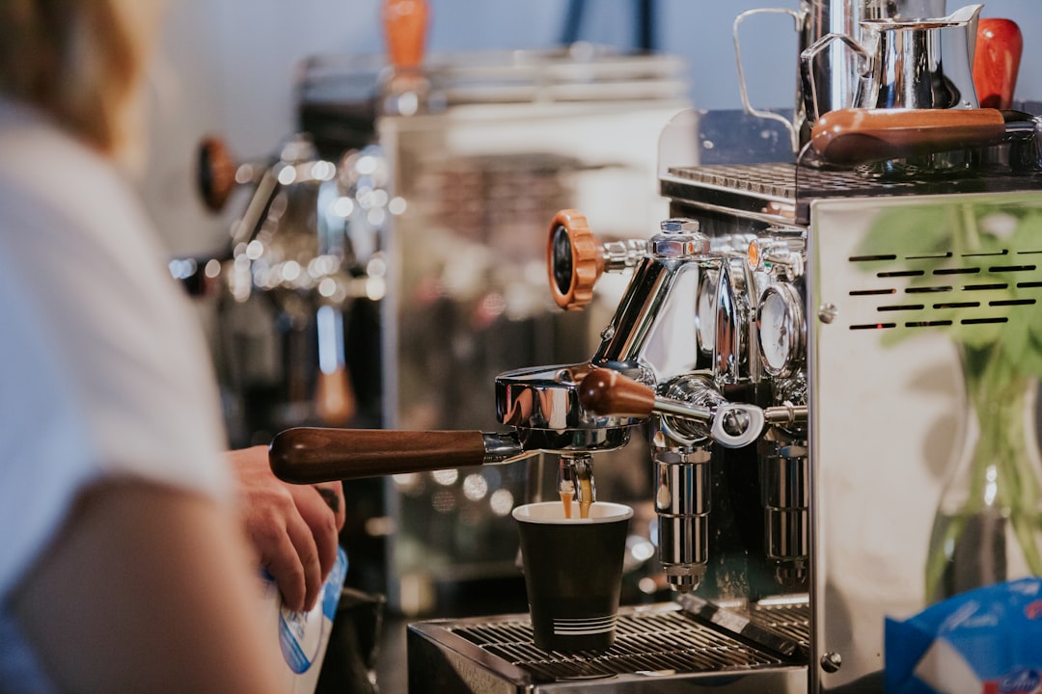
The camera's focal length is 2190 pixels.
the metal drip tray grate at (625, 653) distance from lens	1.42 metres
true distance the metal drip tray grate at (625, 653) to the wooden portafilter handle at (370, 452)	0.23 metres
the black cup camera distance	1.36 metres
the machine gauge dial distance to camera	1.36 metres
point (732, 142)/point (95, 517) farther from lens	point (732, 142)
the machine gauge dial at (781, 329) to point (732, 142) dist	0.30 metres
the wooden portafilter handle at (370, 452) depth estimate	1.31 metres
